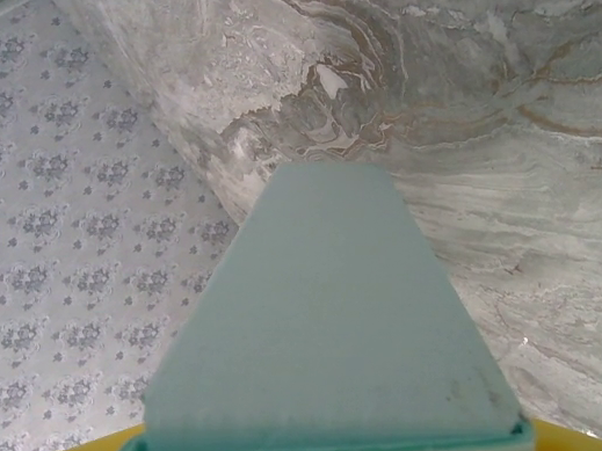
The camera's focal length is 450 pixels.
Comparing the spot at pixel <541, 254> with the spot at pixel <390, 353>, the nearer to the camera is the spot at pixel <390, 353>.
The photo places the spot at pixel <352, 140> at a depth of 25.0 cm.
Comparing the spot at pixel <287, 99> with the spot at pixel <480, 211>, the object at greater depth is the spot at pixel <287, 99>.
